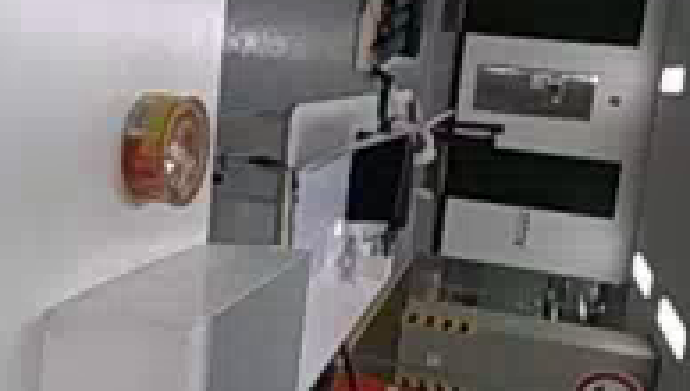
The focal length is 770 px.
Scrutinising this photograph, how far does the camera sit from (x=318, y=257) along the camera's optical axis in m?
1.514

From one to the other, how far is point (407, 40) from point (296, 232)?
4439mm

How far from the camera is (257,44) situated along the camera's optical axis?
126.35 inches

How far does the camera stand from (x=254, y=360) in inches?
26.95

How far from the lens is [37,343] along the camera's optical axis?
1.398 feet

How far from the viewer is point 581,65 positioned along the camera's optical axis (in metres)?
8.309

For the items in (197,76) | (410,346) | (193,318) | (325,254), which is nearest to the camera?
(193,318)

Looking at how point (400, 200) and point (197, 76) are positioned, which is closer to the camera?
point (197, 76)

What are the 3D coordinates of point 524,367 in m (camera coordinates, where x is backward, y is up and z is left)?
(-7.735, -1.708, -1.775)

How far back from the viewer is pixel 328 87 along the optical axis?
442.5 cm

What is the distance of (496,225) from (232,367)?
8.369 m

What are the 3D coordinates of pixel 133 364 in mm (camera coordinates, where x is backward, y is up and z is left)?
(-415, -91, 114)

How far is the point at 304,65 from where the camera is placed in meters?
3.893

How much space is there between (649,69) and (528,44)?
4.181 feet

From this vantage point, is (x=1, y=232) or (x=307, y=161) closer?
(x=1, y=232)

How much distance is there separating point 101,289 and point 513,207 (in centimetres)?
854.2

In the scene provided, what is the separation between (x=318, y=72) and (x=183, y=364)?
3.868m

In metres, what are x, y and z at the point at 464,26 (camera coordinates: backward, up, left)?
(-8.475, 1.867, -1.309)

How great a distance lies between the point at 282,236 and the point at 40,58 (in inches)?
35.28

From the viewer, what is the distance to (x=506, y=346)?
775.8cm

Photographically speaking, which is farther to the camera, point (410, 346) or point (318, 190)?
point (410, 346)

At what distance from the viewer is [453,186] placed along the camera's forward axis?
887.5 cm

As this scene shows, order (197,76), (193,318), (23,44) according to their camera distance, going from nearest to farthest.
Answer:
(23,44) → (193,318) → (197,76)
